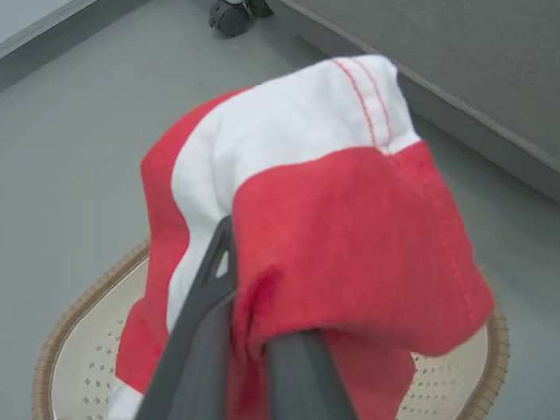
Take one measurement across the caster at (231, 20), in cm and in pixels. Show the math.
Actual size: about 6.5 cm
Endpoints: (210, 14), (249, 26)
Apparent size = sqrt((249 - 210)^2 + (26 - 14)^2) = 41 px
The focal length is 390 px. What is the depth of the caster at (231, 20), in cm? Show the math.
Distance = focal length * actual size / apparent size = 390 * 6.5 / 41 = 61.8 cm
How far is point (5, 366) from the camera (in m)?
0.431
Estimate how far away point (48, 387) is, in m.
0.262
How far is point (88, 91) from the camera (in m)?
0.619
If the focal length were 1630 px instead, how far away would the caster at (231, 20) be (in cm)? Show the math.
Distance = focal length * actual size / apparent size = 1630 * 6.5 / 41 = 258.4 cm
